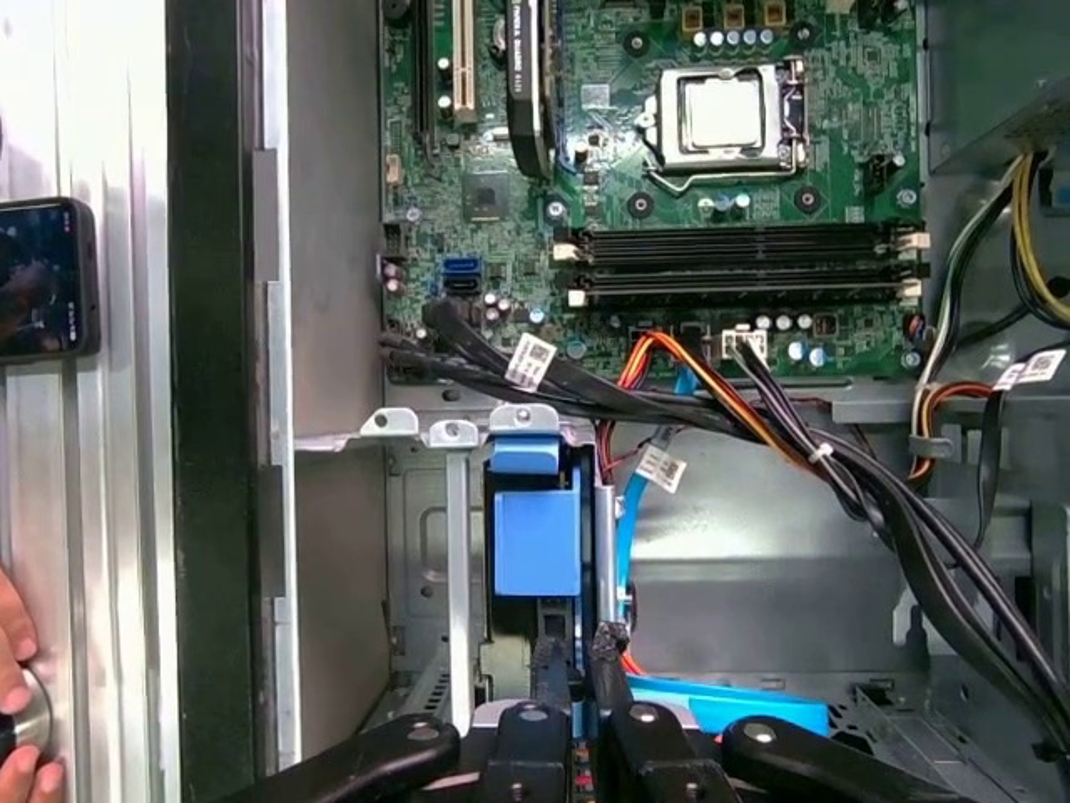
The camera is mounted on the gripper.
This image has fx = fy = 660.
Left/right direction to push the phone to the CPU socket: right.
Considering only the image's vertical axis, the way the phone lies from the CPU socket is down.
